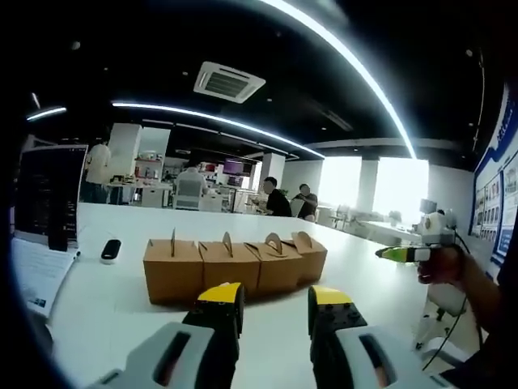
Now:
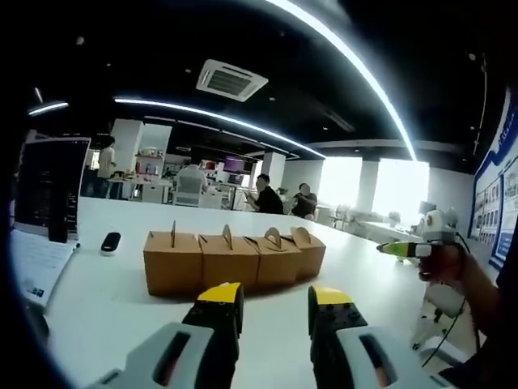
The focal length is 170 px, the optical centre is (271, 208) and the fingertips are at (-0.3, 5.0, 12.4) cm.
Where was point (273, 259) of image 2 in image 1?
[274, 266]
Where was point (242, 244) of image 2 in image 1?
[242, 251]
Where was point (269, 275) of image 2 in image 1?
[271, 282]
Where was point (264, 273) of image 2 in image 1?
[265, 279]
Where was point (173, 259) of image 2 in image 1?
[173, 268]
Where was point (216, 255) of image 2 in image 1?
[216, 263]
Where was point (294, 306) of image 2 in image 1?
[294, 311]
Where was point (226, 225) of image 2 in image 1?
[226, 232]
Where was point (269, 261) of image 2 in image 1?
[270, 267]
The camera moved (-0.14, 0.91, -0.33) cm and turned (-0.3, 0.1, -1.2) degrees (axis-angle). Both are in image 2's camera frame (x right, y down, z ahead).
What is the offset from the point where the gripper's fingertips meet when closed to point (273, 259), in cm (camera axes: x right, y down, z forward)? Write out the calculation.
Match in image 1: (274, 266)
Lens distortion: small
With the camera's turn undone = (274, 266) rotated by (0.3, -0.1, 1.2) degrees = (272, 265)
Disparity in y = 265 − 259 = 6 px, too small to triangulate
Estimated depth ≈ 30.6 cm
Right of the camera ≈ 0.3 cm
Down from the camera ≈ 9.5 cm
Offset = (right, down, depth) − fingertips = (0.3, 9.5, 30.6) − (-0.3, 5.0, 12.4) = (0.6, 4.5, 18.2) cm
Would closing now pinch that exact spot? no
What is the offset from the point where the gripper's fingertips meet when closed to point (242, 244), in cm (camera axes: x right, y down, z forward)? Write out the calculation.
Match in image 1: (242, 251)
Lens distortion: small
With the camera's turn undone = (242, 251) rotated by (0.3, -0.1, 1.2) degrees = (241, 249)
Disparity in y = 249 − 244 = 5 px, too small to triangulate
Estimated depth ≈ 30.4 cm
Right of the camera ≈ -5.3 cm
Down from the camera ≈ 6.6 cm
Offset = (right, down, depth) − fingertips = (-5.3, 6.6, 30.4) − (-0.3, 5.0, 12.4) = (-5.0, 1.6, 18.0) cm
Would closing now pinch that exact spot? no
